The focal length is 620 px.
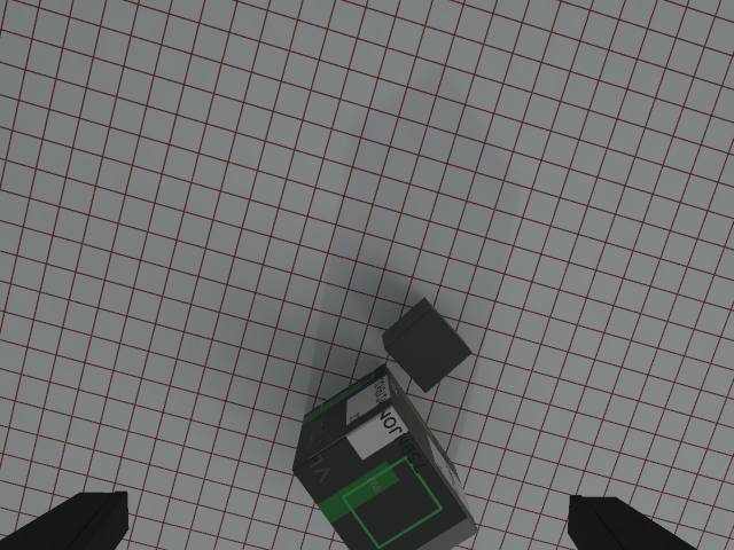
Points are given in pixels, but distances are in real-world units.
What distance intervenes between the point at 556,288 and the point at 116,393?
260 millimetres

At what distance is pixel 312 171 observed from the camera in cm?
34.3

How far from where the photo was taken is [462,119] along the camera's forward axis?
0.341 m

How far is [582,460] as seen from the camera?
1.211 ft

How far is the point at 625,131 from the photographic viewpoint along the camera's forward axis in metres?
0.343

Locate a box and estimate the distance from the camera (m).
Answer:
[381, 471], 0.290 m

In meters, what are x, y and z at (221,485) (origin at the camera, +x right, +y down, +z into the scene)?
(-0.086, 0.124, 0.367)

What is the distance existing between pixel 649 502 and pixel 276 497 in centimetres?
22.4

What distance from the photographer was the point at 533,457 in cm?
36.8

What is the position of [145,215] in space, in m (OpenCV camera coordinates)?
(-0.123, -0.033, 0.344)

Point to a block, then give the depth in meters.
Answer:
(424, 345), 0.324 meters

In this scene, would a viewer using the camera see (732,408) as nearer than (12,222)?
No

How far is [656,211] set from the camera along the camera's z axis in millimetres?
350

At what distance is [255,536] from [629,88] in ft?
1.100

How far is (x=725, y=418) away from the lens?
1.205 ft

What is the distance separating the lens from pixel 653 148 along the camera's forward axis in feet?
1.131

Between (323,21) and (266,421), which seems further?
(266,421)

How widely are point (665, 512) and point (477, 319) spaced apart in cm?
16.7
